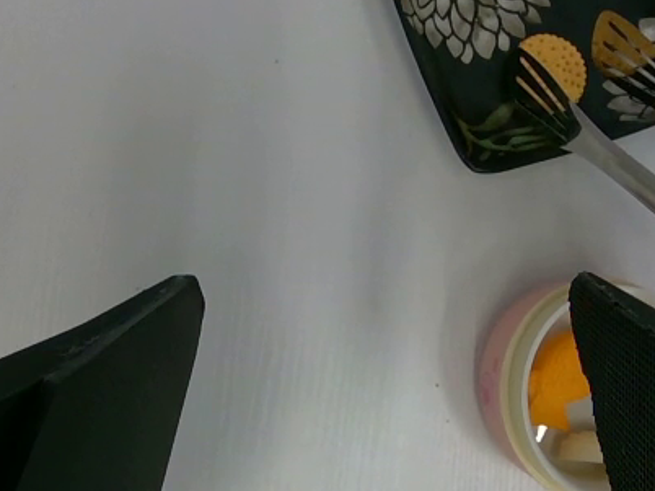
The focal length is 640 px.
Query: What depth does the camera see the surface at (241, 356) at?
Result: Estimated at 0.342 metres.
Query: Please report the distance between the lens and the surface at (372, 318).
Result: The depth is 0.352 metres.
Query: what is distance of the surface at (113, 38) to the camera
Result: It's 0.343 metres away.
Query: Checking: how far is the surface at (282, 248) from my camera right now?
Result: Somewhere near 0.348 metres.
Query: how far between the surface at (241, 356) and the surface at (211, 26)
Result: It's about 0.180 metres.
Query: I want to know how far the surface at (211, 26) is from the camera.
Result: It's about 0.351 metres away.
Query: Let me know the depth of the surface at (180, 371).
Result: 0.140 metres or so.
